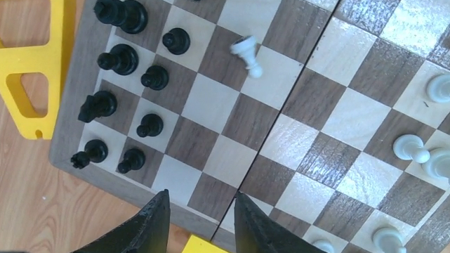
Looking down from my wrist, is the board @ (283, 136) off to my left? True or false?
False
Going 3 centimeters along the direction the fingers point: short of the board @ (283, 136) still? True or false?
True
how far sideways is the small white pawn @ (446, 88) from the tool tip
I need it in centimeters. Use signs: + is right.
13.3
gripper pushed 8 centimeters where it points... still short of the small white pawn @ (446, 88)? True or false?
False
